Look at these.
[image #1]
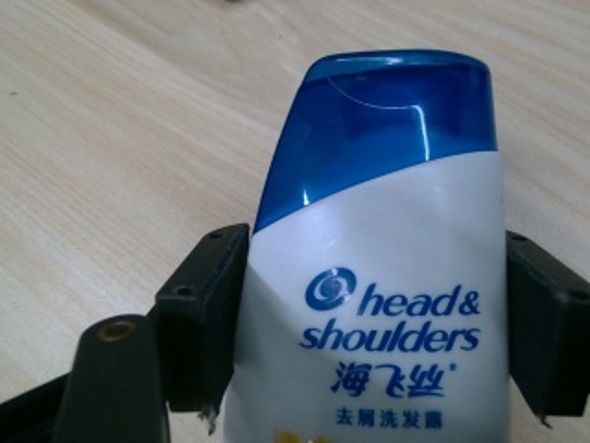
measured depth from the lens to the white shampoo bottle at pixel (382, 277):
74 millimeters
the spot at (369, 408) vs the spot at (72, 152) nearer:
The spot at (369, 408)
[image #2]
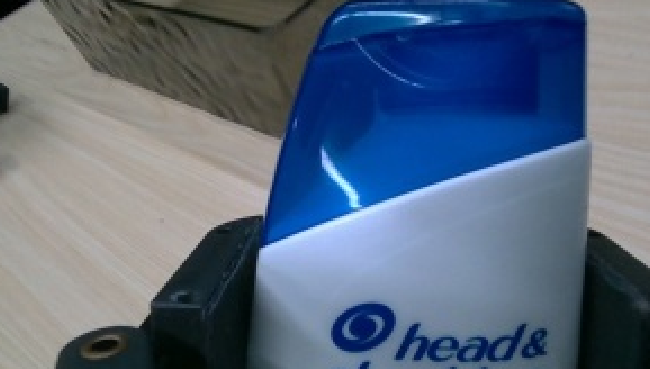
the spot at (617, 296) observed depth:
69 millimeters
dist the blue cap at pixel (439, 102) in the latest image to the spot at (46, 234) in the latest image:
282 millimeters
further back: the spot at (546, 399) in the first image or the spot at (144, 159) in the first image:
The spot at (144, 159) in the first image
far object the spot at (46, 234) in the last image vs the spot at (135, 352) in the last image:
The spot at (46, 234) in the last image
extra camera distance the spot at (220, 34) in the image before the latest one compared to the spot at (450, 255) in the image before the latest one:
82 millimeters
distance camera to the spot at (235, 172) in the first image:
141 millimeters
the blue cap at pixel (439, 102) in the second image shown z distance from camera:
77 millimeters
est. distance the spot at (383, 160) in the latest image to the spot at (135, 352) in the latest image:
45 millimeters
